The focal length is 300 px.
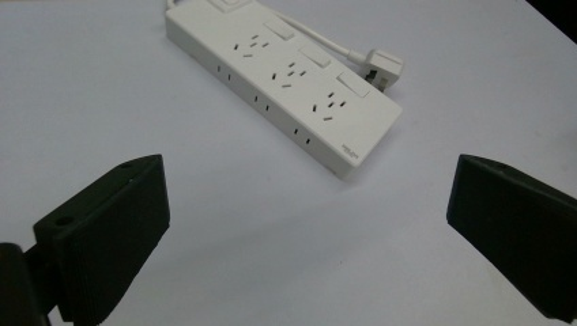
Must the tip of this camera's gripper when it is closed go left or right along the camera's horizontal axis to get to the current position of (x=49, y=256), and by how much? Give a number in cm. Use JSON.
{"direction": "left", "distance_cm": 5.7}

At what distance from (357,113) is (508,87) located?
23.8 cm

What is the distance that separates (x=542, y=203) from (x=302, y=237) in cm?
15.6

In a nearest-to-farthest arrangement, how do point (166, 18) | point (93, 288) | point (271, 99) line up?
point (93, 288) → point (271, 99) → point (166, 18)

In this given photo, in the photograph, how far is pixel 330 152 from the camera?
228mm

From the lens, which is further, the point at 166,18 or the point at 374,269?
the point at 166,18

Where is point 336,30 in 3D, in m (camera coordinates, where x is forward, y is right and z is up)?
(0.338, 0.057, 0.152)

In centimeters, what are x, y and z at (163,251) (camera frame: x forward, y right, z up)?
(18.4, -7.7, -5.6)

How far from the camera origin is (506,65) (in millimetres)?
378

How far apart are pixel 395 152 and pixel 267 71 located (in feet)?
0.443

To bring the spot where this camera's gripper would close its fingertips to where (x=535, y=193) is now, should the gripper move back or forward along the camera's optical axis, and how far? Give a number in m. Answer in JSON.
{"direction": "back", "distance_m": 0.045}

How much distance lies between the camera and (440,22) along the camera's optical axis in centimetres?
39.8

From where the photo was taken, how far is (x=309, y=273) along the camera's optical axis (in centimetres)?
19.7

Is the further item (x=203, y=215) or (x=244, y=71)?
(x=244, y=71)

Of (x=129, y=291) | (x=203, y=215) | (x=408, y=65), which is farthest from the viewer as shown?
(x=408, y=65)

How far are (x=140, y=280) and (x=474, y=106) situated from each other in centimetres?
35.4

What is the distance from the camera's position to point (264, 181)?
0.733ft

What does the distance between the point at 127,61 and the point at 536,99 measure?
448 millimetres

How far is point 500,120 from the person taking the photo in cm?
31.8

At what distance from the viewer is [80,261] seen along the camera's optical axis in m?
0.058

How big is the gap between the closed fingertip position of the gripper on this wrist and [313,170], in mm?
126

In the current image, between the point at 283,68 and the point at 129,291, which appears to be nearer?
the point at 129,291

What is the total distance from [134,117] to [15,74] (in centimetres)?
9.1

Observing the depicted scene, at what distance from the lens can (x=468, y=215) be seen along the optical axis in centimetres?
8.5

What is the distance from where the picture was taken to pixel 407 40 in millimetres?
359

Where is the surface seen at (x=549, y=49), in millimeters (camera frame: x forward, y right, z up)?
(426, 382, 165)

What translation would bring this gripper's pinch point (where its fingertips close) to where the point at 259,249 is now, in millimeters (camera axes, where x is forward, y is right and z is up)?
(85, -29, -52)
